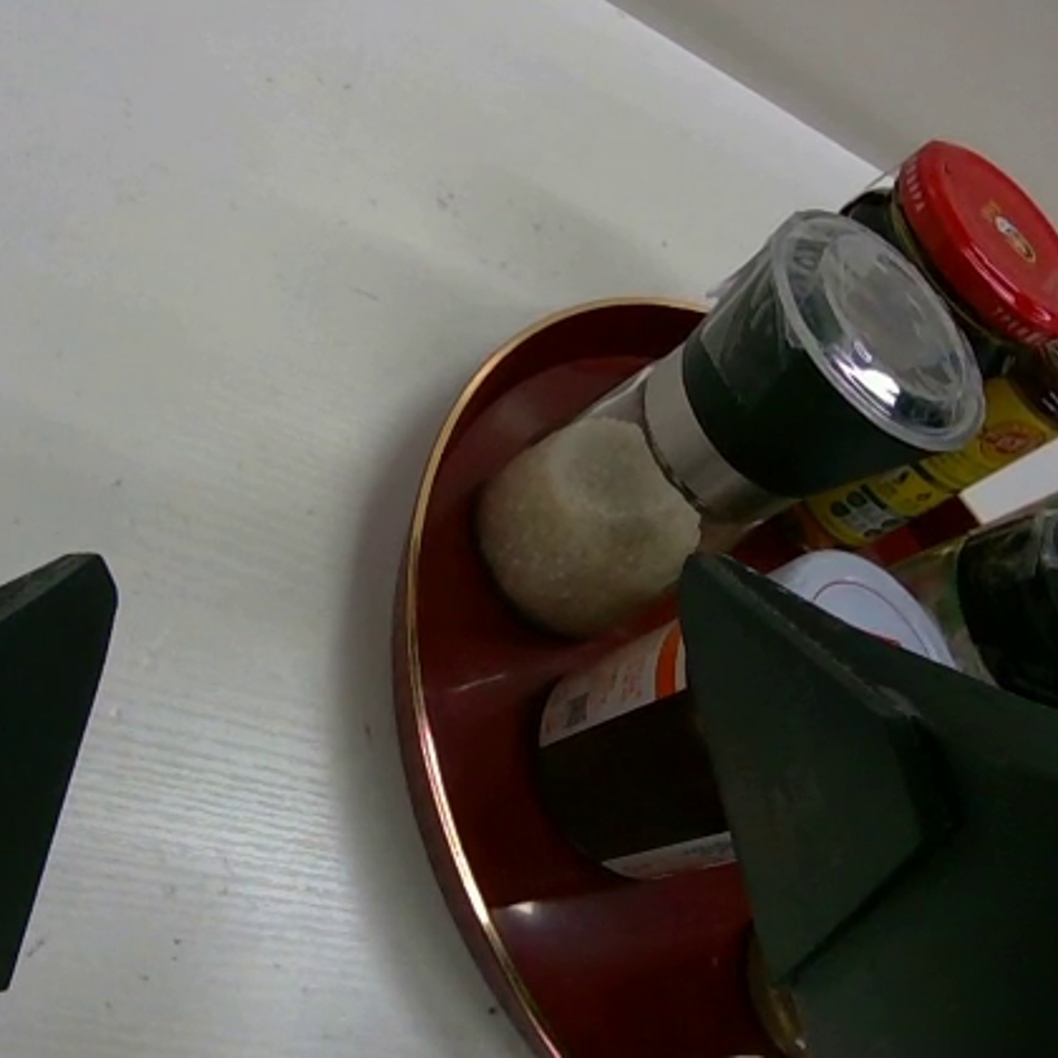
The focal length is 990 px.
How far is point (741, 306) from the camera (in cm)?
21.6
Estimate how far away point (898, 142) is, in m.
0.619
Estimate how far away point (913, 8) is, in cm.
54.5
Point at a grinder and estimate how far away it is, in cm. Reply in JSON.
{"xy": [809, 366], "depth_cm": 20.0}
